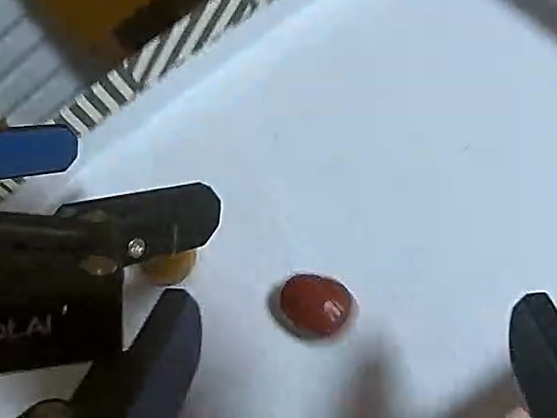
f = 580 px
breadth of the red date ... 2.5 cm
